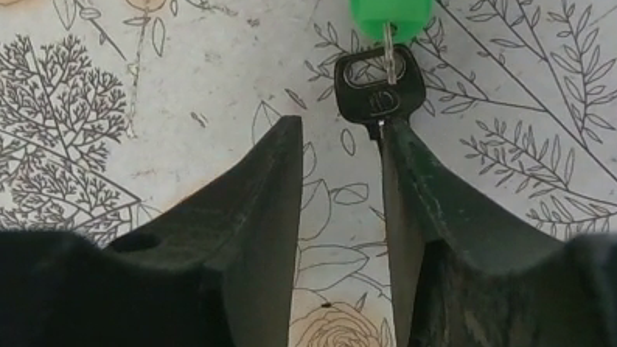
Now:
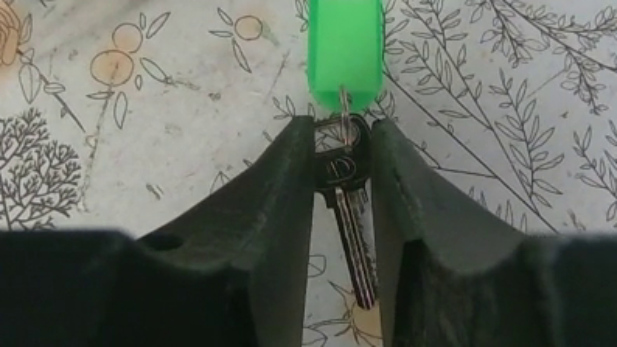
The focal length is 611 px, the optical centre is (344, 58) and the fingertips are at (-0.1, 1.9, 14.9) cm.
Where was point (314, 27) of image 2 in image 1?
out of view
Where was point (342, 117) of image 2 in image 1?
[386, 51]
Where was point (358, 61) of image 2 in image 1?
out of view
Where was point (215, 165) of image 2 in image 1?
[257, 94]
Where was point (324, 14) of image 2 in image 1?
out of view
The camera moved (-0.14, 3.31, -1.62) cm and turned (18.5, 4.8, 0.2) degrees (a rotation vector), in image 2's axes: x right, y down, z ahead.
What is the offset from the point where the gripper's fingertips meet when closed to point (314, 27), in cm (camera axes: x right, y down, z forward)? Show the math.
In image 1: out of view, so can't triangulate
Depth ≈ 17.7 cm
Right of the camera = (x − centre x) × depth / focal length = (314 − 344) × 17.7 / 611 = -0.9 cm
Down from the camera = (y − centre y) × depth / focal length = (27 − 58) × 17.7 / 611 = -0.9 cm
From the fingertips = (right, down, depth) − fingertips = (-0.9, -0.9, 17.7) − (-0.1, 1.9, 14.9) = (-0.8, -2.8, 2.8) cm
Between the fingers? no
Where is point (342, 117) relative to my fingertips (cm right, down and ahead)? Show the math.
In image 1: (386, 51)
Lens distortion: small
With the camera's turn undone = (386, 51) rotated by (-18.5, -4.8, -0.2) degrees = (335, 255)
Disparity in y = 255 − 117 = 138 px
Pixels from centre = 255 − 58 = 197 px
Depth = (focal length × move down − pixels from centre × move ahead) / disparity = (611 × 3.31 − 197 × (-1.62)) / 138 = (2022.41 − (-319.14)) / 138 = 2341.55 / 138 = 17.0 cm
Right of the camera = (x − centre x) × depth / focal length = (342 − 344) × 17.0 / 611 = -0.1 cm
Down from the camera = (y − centre y) × depth / focal length = (117 − 58) × 17.0 / 611 = 1.6 cm
From the fingertips = (right, down, depth) − fingertips = (-0.1, 1.6, 17.0) − (-0.1, 1.9, 14.9) = (0.0, -0.3, 2.1) cm
Between the fingers? maybe
